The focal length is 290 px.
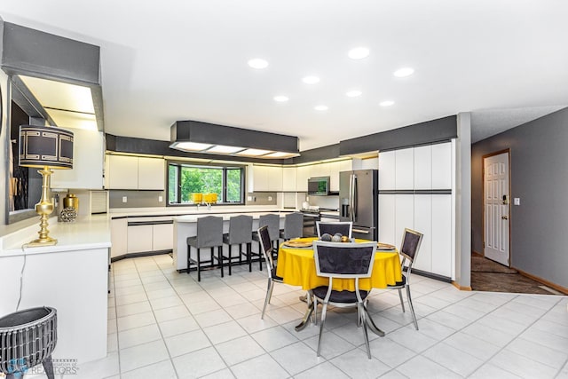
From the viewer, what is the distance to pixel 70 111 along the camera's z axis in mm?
3061

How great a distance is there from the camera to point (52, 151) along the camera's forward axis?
203 centimetres

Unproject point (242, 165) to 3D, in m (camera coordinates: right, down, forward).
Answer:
(-1.05, -0.61, 7.46)

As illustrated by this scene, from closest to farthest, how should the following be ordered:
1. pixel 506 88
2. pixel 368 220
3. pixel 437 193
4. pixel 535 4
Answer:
pixel 535 4
pixel 506 88
pixel 437 193
pixel 368 220

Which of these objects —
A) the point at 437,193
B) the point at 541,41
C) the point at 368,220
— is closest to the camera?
the point at 541,41

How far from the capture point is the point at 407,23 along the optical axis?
189 centimetres

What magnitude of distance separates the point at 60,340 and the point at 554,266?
566cm

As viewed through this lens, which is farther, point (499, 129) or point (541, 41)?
point (499, 129)

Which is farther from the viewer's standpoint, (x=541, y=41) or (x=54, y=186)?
(x=54, y=186)

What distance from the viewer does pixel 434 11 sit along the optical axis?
1763 millimetres

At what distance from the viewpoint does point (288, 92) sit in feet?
10.5

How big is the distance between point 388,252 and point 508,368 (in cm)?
117

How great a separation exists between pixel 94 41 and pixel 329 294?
260cm

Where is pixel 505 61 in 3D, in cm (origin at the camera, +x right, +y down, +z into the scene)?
(183, -106, 242)

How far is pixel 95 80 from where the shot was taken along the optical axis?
215 cm

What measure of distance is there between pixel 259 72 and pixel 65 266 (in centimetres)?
219

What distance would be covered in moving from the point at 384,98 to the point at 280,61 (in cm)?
153

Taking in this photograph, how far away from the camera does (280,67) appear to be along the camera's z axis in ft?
8.44

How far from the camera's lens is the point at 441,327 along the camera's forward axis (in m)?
2.78

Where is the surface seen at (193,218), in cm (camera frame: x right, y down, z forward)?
(-145, 47, 465)

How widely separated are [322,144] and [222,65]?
163 inches

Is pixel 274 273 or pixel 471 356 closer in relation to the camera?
pixel 471 356

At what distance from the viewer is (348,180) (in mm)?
5559
